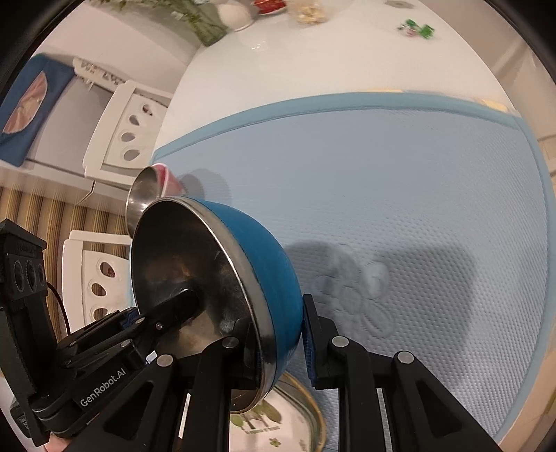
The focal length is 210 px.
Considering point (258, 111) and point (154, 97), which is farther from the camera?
point (154, 97)

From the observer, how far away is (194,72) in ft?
1.436

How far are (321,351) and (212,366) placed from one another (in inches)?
1.60

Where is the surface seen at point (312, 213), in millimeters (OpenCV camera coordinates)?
(34, -34, 225)

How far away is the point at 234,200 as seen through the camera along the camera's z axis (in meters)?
0.274

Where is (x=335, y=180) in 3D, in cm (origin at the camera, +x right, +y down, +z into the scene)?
(5.9, -6.8, 21.7)

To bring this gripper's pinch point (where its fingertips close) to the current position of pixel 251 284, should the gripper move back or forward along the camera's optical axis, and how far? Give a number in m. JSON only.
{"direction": "back", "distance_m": 0.053}

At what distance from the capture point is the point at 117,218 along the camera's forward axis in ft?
4.153

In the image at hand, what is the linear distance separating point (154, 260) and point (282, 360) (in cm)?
11.2

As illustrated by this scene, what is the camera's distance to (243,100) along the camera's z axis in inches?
12.17

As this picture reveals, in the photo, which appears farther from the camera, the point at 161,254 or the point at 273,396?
the point at 273,396

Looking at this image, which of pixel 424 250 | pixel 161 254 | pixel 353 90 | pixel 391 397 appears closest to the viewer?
pixel 391 397

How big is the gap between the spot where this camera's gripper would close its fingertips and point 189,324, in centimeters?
7.8

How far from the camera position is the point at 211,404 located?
0.151 feet

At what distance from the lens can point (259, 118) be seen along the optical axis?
272 millimetres

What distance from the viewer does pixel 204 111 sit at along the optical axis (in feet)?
1.169

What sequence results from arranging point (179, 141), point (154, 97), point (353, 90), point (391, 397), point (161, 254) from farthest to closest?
1. point (154, 97)
2. point (179, 141)
3. point (353, 90)
4. point (161, 254)
5. point (391, 397)

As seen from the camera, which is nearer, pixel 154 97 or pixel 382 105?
pixel 382 105

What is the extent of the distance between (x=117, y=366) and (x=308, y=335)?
103 millimetres

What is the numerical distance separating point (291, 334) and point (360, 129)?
228 mm

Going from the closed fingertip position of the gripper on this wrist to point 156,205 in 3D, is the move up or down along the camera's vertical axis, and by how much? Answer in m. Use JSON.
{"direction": "up", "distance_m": 0.059}

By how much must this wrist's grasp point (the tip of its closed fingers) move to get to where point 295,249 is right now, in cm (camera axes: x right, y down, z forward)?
(1.5, -3.1, 10.0)

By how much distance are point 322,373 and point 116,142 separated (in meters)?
0.660

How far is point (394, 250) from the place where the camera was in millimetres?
185

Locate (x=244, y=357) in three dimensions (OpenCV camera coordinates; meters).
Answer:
(-0.014, 0.044, 0.074)

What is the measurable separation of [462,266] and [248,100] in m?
0.386

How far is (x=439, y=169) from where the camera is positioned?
0.551 ft
